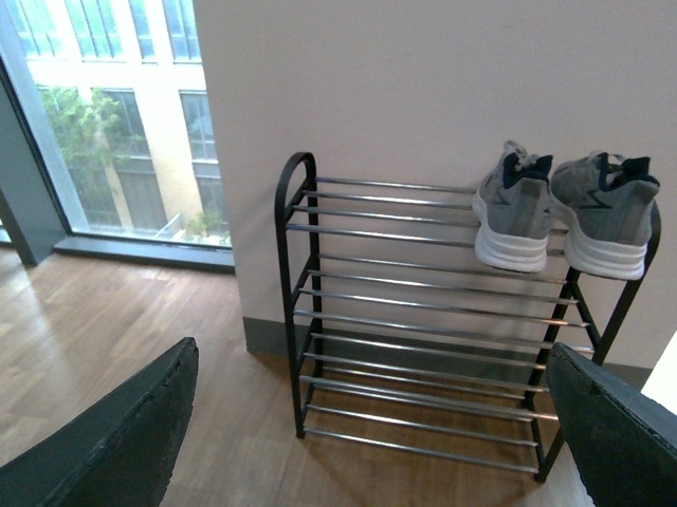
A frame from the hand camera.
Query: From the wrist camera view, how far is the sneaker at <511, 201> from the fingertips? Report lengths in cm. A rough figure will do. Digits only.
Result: 44
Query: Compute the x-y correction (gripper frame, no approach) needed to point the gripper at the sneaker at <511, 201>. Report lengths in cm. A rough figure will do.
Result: right by 19, down by 12
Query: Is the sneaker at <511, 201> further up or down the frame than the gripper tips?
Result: up
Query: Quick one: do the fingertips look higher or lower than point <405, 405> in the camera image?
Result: higher
